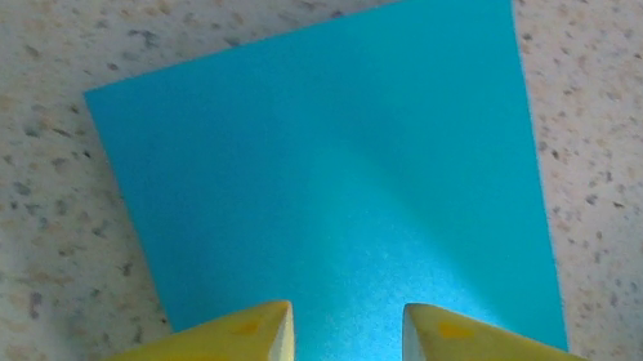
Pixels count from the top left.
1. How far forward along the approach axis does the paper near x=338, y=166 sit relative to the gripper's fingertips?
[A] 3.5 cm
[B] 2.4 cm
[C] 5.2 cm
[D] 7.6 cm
[A]
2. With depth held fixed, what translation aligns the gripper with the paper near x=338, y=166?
0.2 cm left; 1.5 cm up.
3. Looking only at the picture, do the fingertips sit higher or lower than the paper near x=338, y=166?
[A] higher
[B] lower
[B]
